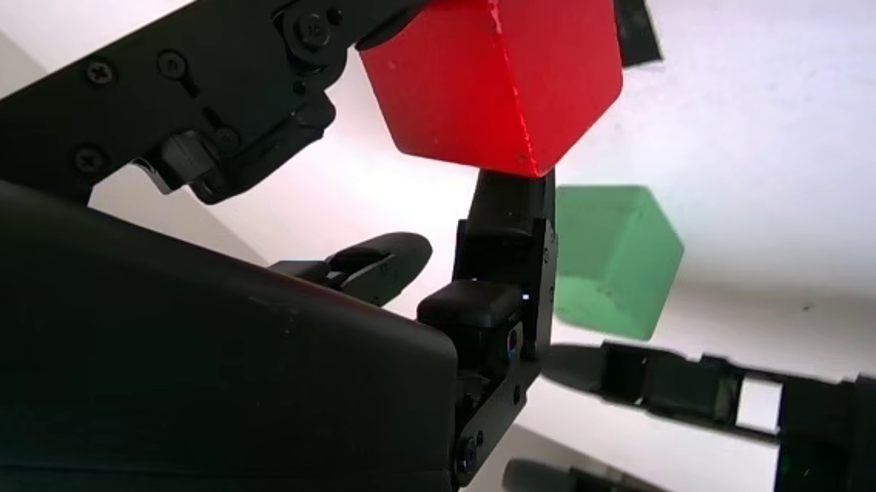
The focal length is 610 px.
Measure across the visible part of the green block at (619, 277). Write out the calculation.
Actual span ≈ 6.7 cm
Endpoints: (619, 336), (621, 185)
Apparent span = √((621 - 619)² + (336 - 185)²) = 151 px
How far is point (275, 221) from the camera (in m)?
0.63
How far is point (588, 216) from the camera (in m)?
0.26
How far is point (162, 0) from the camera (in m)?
0.35
